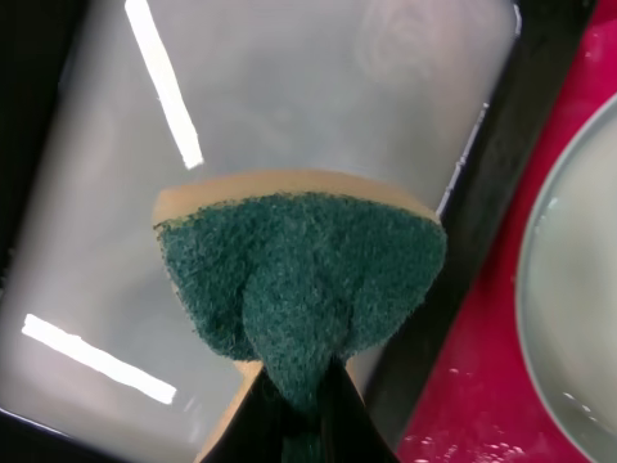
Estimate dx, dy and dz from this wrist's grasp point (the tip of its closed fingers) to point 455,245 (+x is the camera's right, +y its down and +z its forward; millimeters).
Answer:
(57, -29, 61)

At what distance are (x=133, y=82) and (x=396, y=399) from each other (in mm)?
169

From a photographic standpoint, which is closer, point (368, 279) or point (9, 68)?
point (368, 279)

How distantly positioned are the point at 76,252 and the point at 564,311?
216 mm

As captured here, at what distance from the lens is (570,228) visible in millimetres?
174

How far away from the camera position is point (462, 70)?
0.557ft

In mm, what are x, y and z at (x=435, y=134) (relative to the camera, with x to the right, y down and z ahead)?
(52, -40, 173)

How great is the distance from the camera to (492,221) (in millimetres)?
139

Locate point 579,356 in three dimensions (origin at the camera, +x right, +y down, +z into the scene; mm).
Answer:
(117, 54, 179)

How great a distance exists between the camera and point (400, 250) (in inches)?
3.14

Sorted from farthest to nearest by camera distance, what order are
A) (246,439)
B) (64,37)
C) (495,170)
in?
(64,37) → (495,170) → (246,439)

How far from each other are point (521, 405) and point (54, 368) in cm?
21.4

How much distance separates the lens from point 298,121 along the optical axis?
0.18 m

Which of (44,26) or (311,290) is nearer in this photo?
(311,290)

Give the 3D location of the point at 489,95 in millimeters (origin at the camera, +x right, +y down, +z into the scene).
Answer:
(74, -55, 170)

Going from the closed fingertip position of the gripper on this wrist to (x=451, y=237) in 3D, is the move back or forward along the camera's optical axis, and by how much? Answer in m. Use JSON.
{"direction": "forward", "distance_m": 0.067}

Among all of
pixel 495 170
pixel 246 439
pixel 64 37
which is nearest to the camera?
pixel 246 439

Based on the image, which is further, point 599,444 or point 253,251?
point 599,444

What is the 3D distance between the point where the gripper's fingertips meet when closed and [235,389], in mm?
107

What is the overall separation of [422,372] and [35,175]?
7.12 inches

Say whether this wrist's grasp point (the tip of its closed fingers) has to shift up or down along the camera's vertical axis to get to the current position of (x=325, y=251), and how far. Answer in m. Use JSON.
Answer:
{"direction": "up", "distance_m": 0.030}

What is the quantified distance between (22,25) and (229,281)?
0.14 metres

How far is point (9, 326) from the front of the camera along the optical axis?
0.19m

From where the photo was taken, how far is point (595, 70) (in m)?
0.17

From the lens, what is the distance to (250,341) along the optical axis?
0.08 m

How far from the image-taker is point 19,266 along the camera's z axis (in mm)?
187

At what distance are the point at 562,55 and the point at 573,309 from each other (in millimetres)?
104
